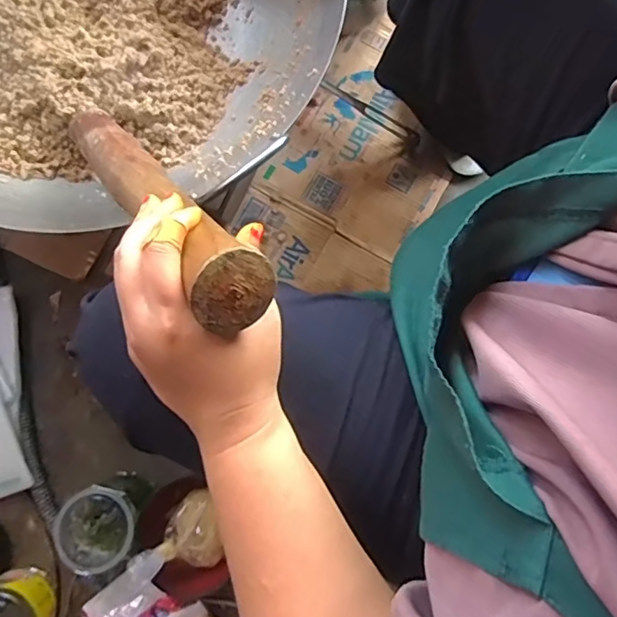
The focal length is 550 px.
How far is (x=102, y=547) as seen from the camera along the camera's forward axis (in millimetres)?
720

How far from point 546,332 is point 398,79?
0.630m

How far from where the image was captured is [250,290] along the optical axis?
0.951ft

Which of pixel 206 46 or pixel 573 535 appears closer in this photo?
pixel 573 535

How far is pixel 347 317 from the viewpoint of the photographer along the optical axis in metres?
0.421

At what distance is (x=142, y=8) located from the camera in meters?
0.668

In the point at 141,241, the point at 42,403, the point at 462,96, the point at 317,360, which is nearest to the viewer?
the point at 141,241

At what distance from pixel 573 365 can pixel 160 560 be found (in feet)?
2.184

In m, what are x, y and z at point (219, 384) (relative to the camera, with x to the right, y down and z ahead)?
(-0.049, 0.038, 0.310)

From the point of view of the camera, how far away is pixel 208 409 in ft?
1.043

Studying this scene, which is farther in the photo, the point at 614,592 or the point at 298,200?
the point at 298,200

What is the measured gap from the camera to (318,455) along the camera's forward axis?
357mm

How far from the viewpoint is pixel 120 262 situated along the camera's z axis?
1.000 feet

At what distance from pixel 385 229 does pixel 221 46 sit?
1.202 feet

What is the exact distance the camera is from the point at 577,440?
187mm

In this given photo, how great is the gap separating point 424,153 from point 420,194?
7.0 cm

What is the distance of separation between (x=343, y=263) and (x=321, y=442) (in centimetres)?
51.9

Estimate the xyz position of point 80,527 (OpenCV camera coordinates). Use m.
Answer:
(-0.278, 0.257, 0.712)

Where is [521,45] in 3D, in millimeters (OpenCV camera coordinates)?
(187, -233, 458)

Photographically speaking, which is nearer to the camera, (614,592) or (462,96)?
(614,592)

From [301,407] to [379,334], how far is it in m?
0.093

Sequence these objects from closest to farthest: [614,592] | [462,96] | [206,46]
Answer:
1. [614,592]
2. [462,96]
3. [206,46]

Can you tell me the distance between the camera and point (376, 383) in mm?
390
